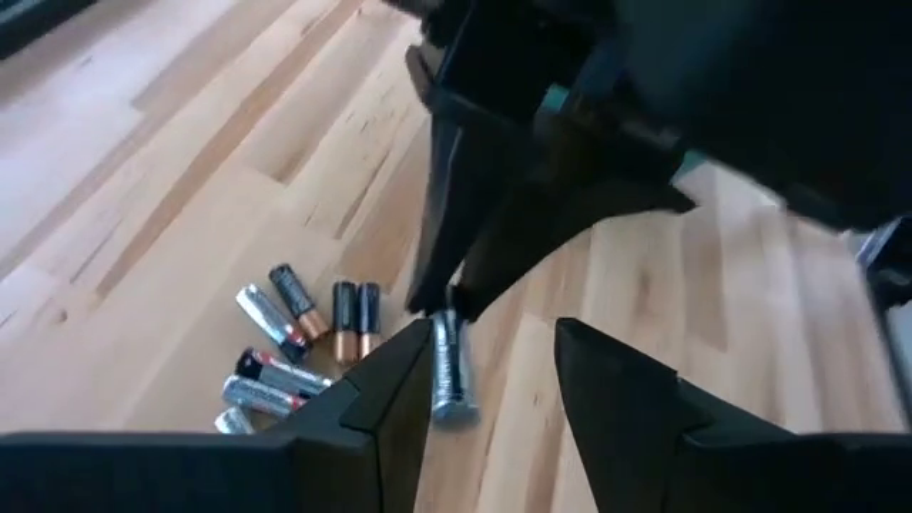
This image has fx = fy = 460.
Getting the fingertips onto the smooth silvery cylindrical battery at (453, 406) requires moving 0.4 inches to the left, 0.8 inches down and 0.1 inches forward.
